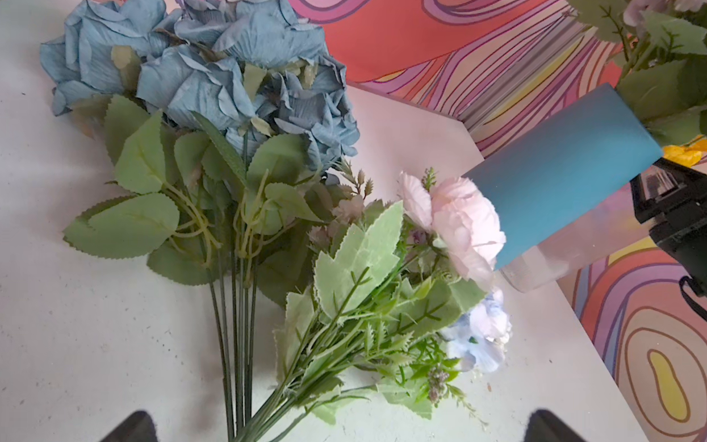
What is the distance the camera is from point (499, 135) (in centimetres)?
76.1

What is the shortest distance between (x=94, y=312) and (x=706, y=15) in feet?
1.313

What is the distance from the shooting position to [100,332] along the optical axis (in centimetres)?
19.5

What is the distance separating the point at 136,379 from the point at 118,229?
7.4cm

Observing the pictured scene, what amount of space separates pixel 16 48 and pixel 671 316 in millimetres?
800

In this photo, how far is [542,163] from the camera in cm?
32.7

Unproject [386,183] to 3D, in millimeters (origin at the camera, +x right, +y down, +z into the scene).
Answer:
(38, -41, 449)

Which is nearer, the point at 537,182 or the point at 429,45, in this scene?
the point at 537,182

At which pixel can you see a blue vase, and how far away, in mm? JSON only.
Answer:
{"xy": [559, 171], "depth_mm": 321}

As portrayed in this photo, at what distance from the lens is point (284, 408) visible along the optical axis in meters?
0.195

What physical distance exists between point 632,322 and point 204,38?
27.39 inches

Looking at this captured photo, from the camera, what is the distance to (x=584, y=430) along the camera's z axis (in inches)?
17.69

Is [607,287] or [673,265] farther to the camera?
[607,287]

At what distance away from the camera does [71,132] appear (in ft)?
0.781

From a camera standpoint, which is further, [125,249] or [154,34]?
[154,34]

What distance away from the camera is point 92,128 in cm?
24.8

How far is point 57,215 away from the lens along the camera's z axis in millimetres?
209

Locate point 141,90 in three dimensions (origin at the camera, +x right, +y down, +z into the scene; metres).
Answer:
(-0.119, -0.068, 0.208)
